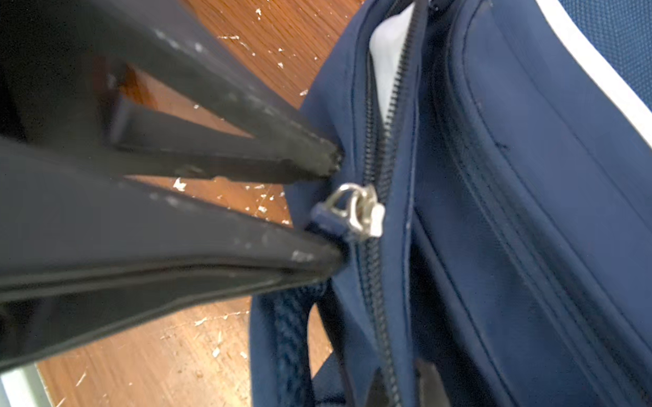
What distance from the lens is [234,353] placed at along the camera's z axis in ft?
0.792

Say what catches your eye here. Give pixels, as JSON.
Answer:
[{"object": "slider", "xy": [356, 211]}]

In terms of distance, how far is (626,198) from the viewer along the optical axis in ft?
0.357

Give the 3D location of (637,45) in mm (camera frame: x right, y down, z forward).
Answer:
(123, -58, 119)

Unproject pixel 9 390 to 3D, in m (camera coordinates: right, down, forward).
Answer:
(-0.189, 0.105, 0.250)

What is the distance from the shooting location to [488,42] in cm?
12.2

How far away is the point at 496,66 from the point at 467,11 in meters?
0.024

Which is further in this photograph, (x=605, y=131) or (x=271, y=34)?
(x=271, y=34)

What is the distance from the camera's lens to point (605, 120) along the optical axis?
0.374 ft

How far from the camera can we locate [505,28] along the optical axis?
123 millimetres

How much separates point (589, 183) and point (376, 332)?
0.088 m

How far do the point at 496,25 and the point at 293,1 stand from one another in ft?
0.717

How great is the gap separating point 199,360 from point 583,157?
0.239 metres

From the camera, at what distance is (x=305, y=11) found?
292 millimetres

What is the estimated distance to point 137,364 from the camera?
0.809 feet

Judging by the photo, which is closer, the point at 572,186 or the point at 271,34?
the point at 572,186

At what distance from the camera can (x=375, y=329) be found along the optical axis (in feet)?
0.300

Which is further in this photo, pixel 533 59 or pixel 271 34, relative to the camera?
pixel 271 34
